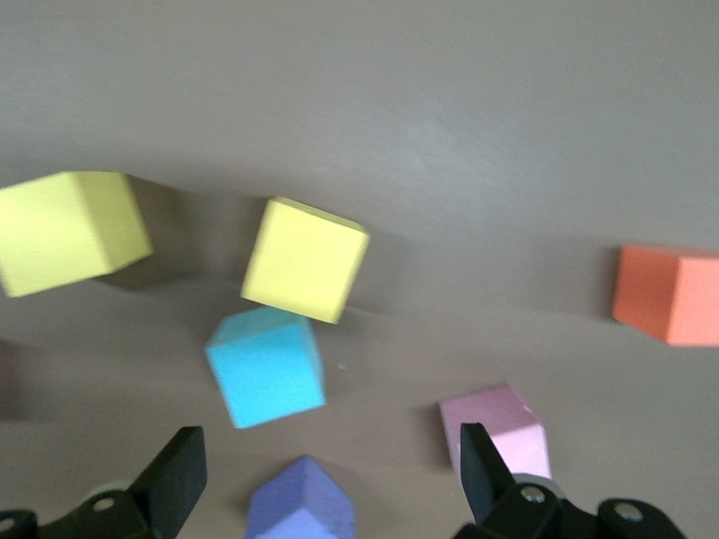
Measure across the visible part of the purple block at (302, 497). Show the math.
Real span: about 7.7 cm
Opposite edges: (252, 497), (347, 497)
Span in pixels = 347 - 252 = 95 px
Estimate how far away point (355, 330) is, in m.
0.33
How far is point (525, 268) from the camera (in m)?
0.33
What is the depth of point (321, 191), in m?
0.31
